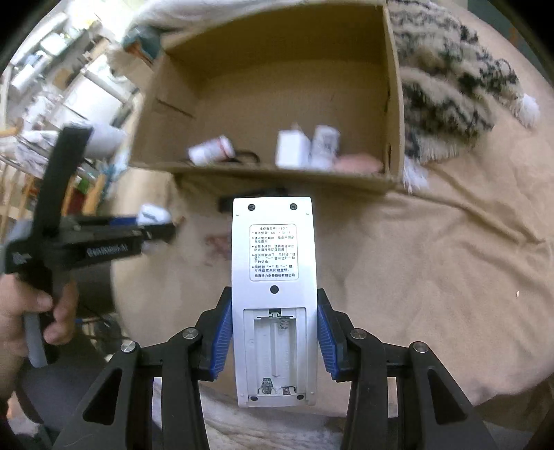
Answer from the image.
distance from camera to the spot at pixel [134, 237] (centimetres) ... 14.6
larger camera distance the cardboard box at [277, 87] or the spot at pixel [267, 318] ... cardboard box at [277, 87]
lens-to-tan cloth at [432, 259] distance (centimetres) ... 16.0
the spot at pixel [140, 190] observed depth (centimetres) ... 32.1
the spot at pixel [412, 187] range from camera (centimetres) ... 17.3
